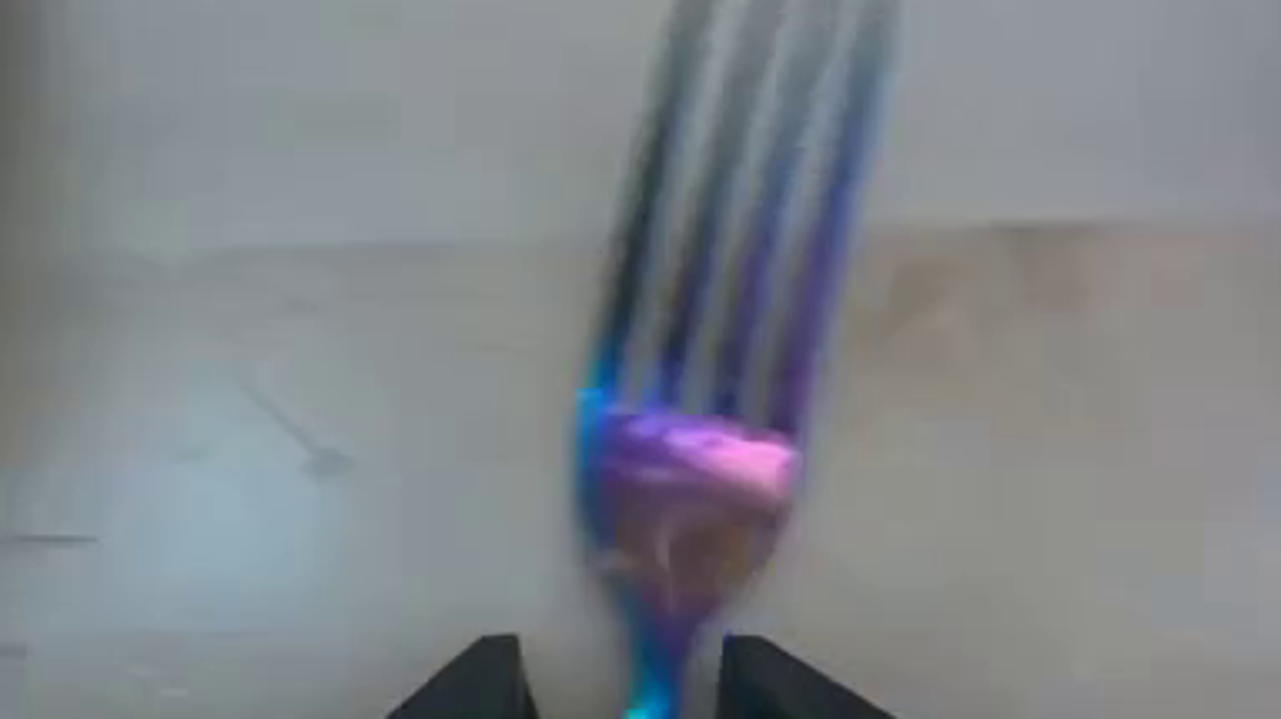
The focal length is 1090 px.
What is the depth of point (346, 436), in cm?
11.5
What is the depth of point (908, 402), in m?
0.120
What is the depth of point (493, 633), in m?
0.109
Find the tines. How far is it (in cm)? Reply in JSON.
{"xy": [757, 81], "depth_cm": 12.9}
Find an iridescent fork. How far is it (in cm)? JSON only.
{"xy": [727, 249], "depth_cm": 12.3}
